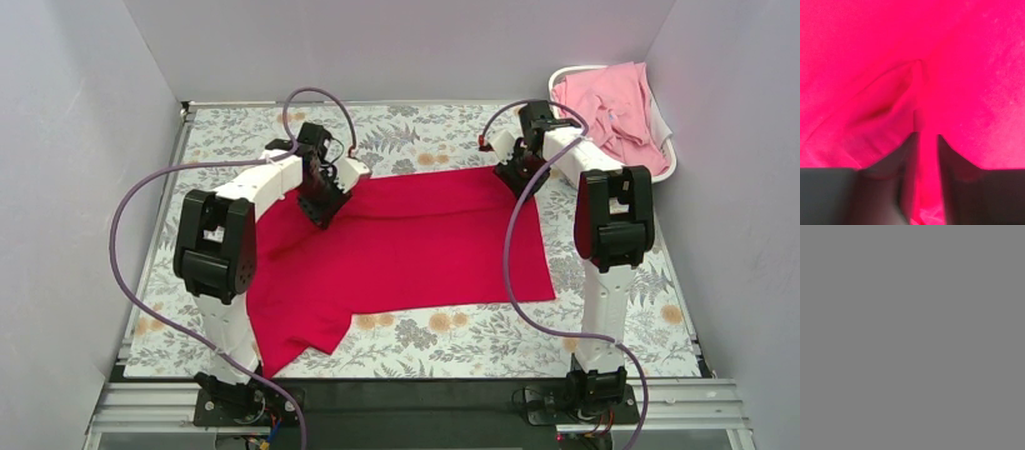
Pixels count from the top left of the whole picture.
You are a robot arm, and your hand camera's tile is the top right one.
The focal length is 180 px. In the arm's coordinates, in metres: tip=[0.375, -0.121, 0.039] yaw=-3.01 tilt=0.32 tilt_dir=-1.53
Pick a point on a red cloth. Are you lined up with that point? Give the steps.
Red cloth: at (992, 70)
Where the gripper would land: (925, 121)
Gap right in the image ≈ 0.053 m
Gap up in the image ≈ 0.047 m
Image right, in the arm's axes = (cos(yaw), sin(yaw)) = (cos(-3.01), sin(-3.01)) = (-0.991, -0.131)
Image up, in the arm's axes = (-sin(yaw), cos(yaw)) = (0.131, -0.991)
Move = gap right × image right + gap up × image up = 0.053 × (-0.991, -0.131) + 0.047 × (0.131, -0.991) = (-0.046, -0.054) m
New position = tip + move = (0.375, -0.121) + (-0.046, -0.054) = (0.329, -0.175) m
Length of the move = √((-0.046)² + (-0.054)²) = 0.071 m
Lined up (within 0.02 m)? 0.071 ≥ 0.02, so no
